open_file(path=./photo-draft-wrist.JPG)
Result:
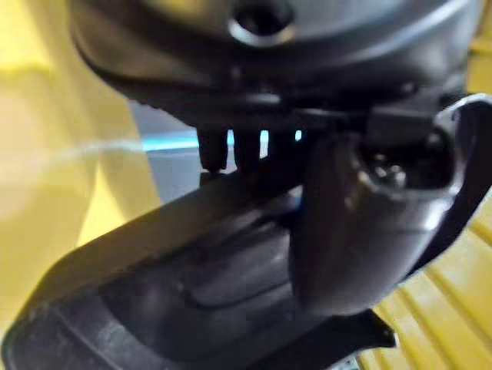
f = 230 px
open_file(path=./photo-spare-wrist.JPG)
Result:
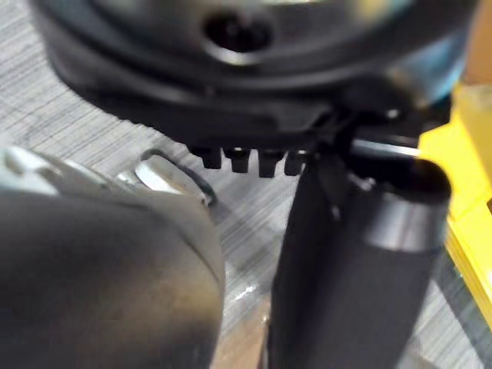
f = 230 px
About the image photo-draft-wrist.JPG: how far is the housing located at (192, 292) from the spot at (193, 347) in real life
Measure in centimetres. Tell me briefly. It comes to 4.5 cm.
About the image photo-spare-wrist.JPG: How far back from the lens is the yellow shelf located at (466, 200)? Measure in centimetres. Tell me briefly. Around 53.8 cm.
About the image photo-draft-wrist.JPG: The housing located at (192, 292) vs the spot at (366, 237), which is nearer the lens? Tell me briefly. The nearer one is the spot at (366, 237).
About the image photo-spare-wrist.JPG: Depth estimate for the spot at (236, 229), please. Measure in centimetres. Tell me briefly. Looks like 65.0 cm.
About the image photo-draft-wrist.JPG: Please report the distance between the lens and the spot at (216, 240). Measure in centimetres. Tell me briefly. I'd estimate 8.3 cm.
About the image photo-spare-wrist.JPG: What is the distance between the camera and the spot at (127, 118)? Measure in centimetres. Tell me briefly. That's 6.3 cm.
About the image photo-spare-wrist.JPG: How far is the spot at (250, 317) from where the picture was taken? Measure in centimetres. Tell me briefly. Around 60.3 cm.
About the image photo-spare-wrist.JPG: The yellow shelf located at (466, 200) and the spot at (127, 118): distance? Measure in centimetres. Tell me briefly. The distance is about 70.8 cm.
